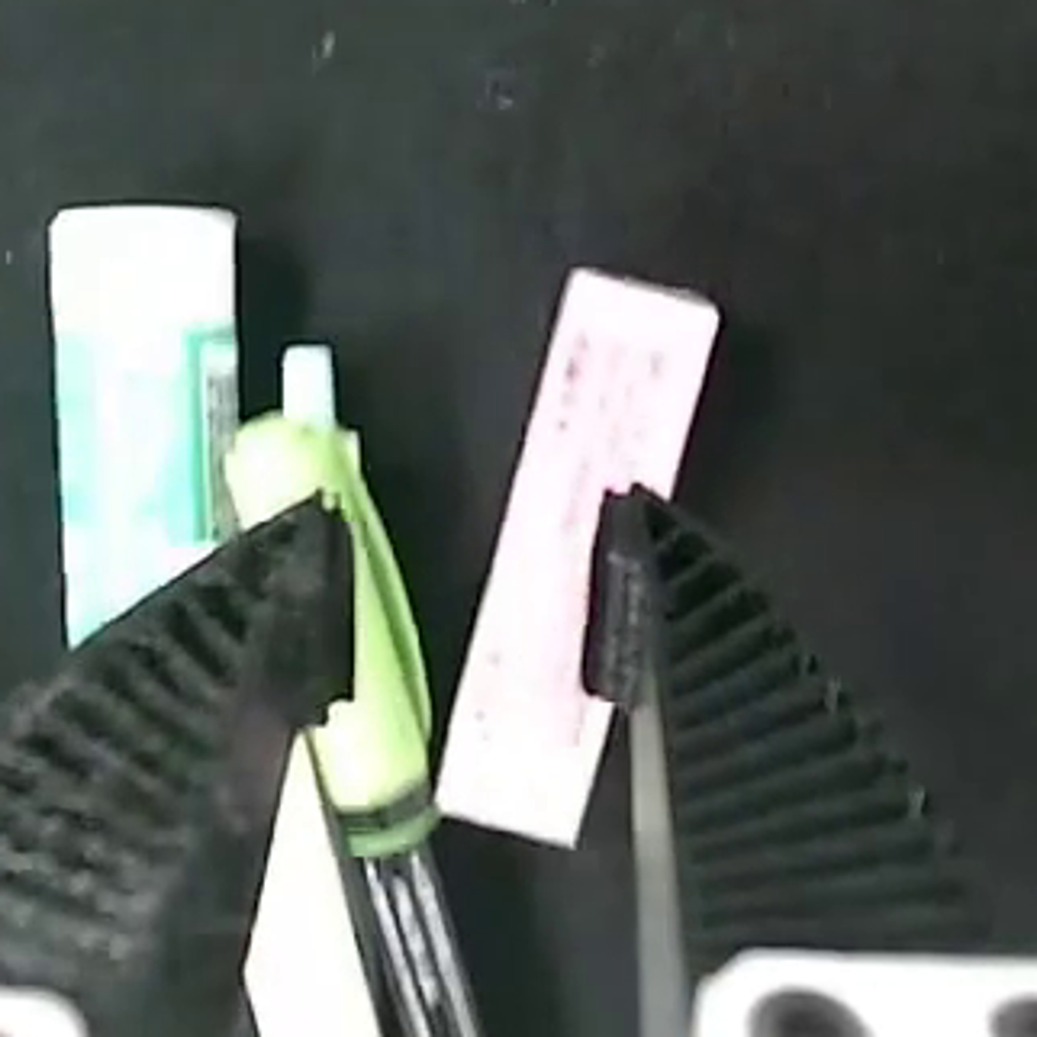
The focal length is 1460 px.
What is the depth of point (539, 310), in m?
0.170
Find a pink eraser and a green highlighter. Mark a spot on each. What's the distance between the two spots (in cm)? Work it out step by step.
Pink eraser: pixel (632, 342), depth ≈ 16.0 cm
Green highlighter: pixel (288, 455), depth ≈ 16.1 cm
Gap across the image ≈ 4.0 cm
Depth gap = 16.1 − 16.0 = 0.1 cm
Straight-line distance = √(gap across the image² + depth gap²) = √(4.0² + 0.1²) = 4.0 cm
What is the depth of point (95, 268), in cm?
16.1
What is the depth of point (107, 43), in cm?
17.3
